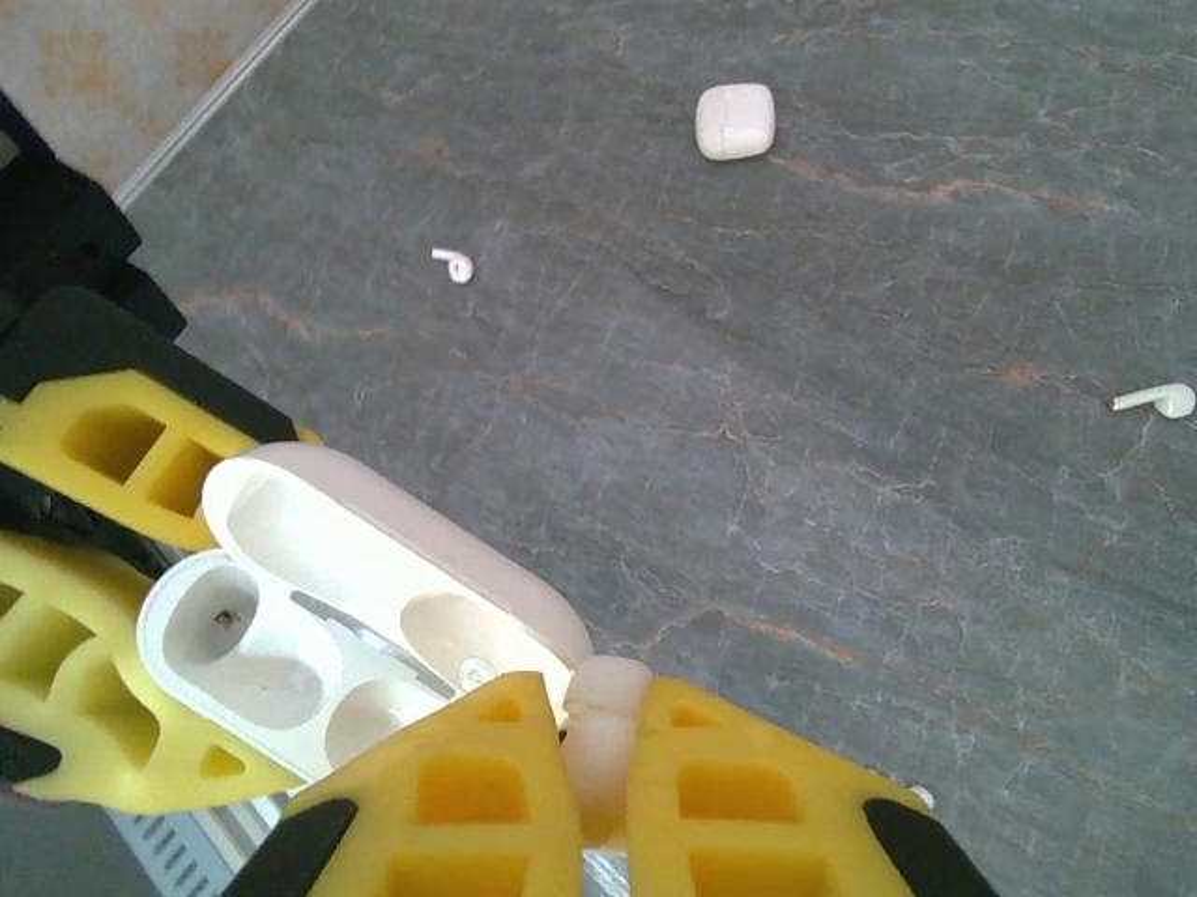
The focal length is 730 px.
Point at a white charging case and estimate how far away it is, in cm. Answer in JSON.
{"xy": [343, 612], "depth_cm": 10.3}
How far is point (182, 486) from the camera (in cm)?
11.0
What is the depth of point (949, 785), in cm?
33.4
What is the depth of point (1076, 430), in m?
0.358
